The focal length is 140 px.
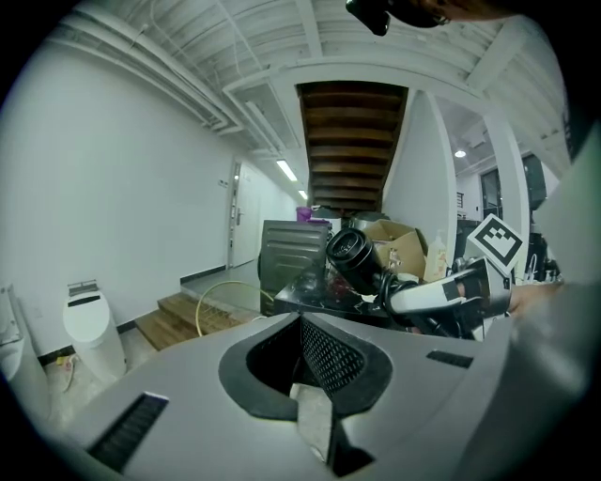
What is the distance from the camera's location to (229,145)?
2110mm

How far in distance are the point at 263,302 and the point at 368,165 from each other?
240.0cm

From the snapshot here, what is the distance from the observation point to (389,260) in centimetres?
72.9

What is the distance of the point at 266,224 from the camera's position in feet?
3.560

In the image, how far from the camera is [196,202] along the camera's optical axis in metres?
1.710

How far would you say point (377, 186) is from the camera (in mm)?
2194

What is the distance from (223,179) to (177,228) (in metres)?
1.157

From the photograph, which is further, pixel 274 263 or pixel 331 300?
pixel 274 263

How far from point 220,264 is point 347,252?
257.2 cm

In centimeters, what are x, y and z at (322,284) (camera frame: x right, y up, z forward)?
(9.4, -18.3, 58.6)

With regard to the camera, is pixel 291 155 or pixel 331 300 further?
pixel 291 155

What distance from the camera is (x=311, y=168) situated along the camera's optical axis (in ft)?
7.217

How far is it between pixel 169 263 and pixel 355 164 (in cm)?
299.2

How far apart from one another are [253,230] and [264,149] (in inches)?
70.12

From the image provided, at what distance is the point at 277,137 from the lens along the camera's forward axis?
2.109m

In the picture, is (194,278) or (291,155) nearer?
(194,278)

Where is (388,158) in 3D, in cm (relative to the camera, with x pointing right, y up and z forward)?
(129.3, 122.8, 171.7)

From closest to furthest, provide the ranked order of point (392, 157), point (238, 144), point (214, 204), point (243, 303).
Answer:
point (243, 303) < point (392, 157) < point (214, 204) < point (238, 144)

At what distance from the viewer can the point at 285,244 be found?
1052mm

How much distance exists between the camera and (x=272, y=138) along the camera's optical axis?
7.214ft

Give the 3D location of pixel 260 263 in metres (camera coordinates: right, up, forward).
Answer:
(-0.324, -0.180, 1.118)

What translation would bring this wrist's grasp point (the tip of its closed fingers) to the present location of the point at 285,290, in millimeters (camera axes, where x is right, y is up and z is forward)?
(-63, -122, 375)

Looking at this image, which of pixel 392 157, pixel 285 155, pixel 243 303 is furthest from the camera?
pixel 285 155

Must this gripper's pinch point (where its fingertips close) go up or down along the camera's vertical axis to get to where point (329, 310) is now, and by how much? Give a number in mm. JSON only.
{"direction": "down", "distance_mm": 144}

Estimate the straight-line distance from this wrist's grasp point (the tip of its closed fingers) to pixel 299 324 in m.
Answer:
0.017

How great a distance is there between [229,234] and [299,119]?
7.279 feet

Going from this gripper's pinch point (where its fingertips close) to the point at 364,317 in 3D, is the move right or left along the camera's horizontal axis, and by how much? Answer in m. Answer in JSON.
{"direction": "right", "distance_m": 0.172}
